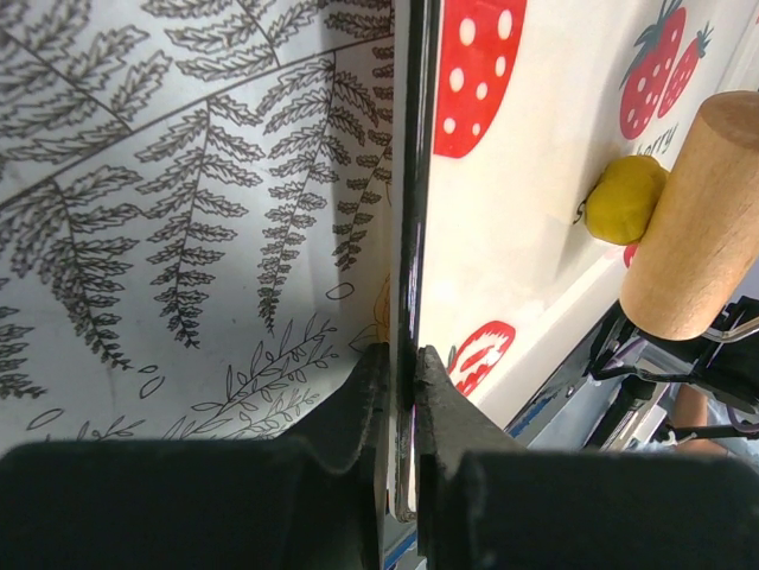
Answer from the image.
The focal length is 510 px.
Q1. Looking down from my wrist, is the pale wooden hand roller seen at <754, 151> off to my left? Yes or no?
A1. No.

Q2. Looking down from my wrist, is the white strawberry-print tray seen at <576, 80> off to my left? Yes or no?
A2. No.

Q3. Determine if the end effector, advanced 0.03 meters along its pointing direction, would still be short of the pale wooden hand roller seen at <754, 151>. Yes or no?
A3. Yes.

